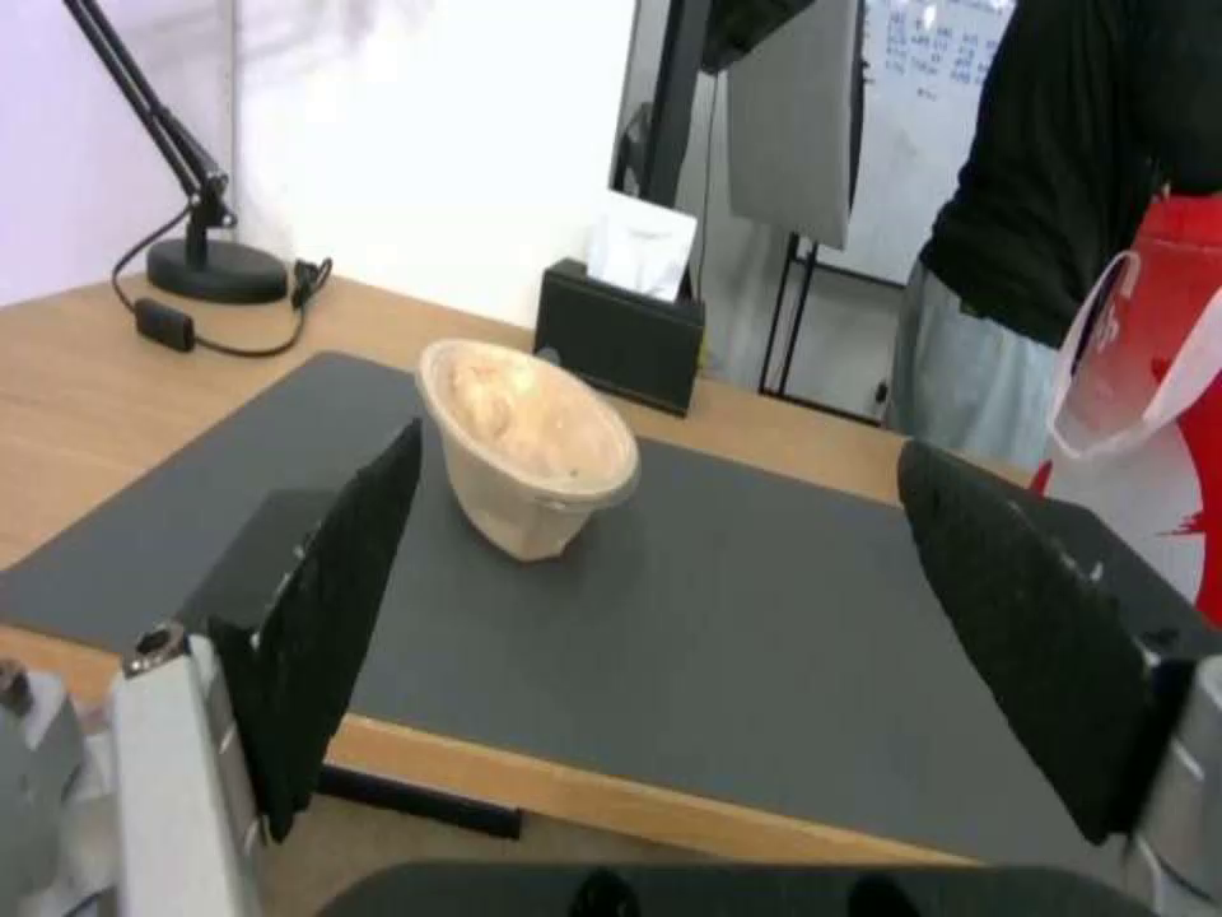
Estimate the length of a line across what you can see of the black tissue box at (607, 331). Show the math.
True span: about 19.6 cm
Edge pixels: (540, 309), (698, 362)
Apparent span = sqrt((698 - 540)^2 + (362 - 309)^2) = 167 px
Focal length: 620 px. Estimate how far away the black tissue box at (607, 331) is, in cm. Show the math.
Depth = focal length * true span / apparent span = 620 * 19.6 / 167 = 72.8 cm
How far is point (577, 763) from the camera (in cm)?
31.3
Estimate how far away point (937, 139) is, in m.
2.692
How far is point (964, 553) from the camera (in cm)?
10.8
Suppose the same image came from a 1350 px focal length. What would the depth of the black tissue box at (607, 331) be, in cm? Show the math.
Depth = focal length * true span / apparent span = 1350 * 19.6 / 167 = 158.4 cm
